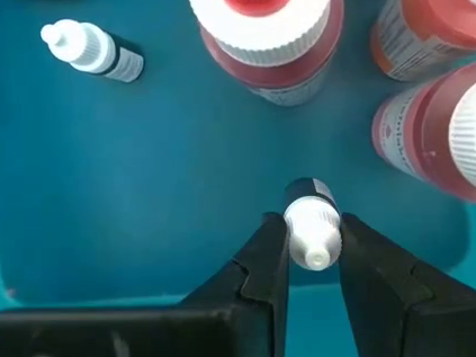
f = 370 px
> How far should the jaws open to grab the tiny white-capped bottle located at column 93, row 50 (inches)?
0.7
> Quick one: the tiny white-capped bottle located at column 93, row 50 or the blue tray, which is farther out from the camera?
blue tray
